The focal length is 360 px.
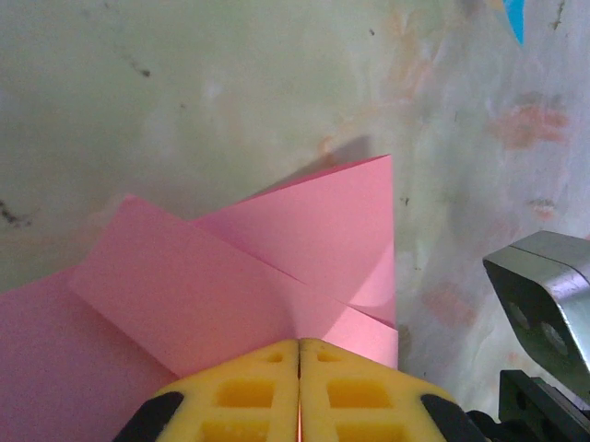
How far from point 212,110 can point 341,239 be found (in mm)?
49

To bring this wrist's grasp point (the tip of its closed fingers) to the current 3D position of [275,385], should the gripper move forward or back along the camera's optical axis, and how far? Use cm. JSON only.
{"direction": "back", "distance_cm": 2.8}

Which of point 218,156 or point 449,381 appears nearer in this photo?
point 218,156

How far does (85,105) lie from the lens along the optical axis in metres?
0.056

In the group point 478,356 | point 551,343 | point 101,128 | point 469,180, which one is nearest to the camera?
point 101,128

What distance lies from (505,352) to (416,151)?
0.183 meters

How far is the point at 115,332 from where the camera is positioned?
0.208 feet

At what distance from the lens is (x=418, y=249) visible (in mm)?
134

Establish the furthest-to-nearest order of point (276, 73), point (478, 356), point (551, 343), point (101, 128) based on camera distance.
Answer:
point (478, 356) > point (551, 343) > point (276, 73) > point (101, 128)

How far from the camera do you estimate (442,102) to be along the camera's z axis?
0.430ft

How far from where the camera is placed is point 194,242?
0.231 ft

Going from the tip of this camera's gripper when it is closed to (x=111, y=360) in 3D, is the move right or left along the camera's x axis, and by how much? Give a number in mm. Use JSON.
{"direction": "left", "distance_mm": 34}

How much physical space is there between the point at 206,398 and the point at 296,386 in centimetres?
1.6

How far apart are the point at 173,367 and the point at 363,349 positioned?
0.210 ft

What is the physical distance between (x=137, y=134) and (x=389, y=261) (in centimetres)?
8.6

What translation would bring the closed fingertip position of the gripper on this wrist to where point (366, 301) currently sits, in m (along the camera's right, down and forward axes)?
(0.021, -0.004, 0.018)

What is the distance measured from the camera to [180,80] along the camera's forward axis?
66 mm

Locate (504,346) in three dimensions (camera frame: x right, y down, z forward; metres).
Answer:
(0.135, 0.081, 0.231)

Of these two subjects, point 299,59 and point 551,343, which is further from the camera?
point 551,343

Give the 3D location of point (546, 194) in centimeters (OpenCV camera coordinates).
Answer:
(17.2, -1.8, 24.5)

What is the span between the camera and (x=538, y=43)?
0.629ft

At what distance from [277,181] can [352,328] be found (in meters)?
0.053

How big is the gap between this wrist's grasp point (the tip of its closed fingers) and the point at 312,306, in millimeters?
8

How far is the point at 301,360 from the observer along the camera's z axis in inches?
3.07

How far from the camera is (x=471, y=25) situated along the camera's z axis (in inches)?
5.42

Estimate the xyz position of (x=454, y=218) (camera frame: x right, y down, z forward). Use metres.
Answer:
(0.067, -0.001, 0.152)

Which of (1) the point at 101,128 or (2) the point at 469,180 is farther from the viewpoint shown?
(2) the point at 469,180
